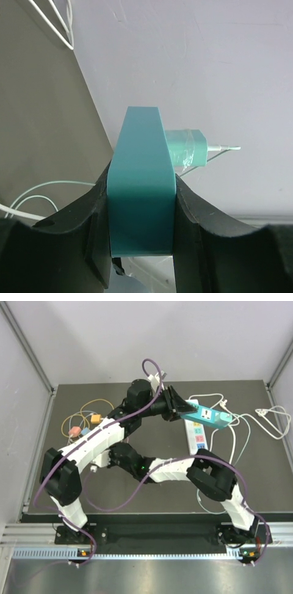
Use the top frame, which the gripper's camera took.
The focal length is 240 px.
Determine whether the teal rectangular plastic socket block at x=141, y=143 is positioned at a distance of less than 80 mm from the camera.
No
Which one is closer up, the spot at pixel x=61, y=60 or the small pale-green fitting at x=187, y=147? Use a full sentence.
Of the spot at pixel x=61, y=60 and the small pale-green fitting at x=187, y=147, the camera is closer to the small pale-green fitting at x=187, y=147.
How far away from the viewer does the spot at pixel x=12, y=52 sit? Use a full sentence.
The camera is separated from the spot at pixel x=12, y=52 by 425 mm.
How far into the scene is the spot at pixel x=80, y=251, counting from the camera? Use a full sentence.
From where the picture was taken, the spot at pixel x=80, y=251 is about 65 mm away.
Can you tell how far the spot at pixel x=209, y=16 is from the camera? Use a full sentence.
Seen from the camera, the spot at pixel x=209, y=16 lies at a depth of 527 mm.
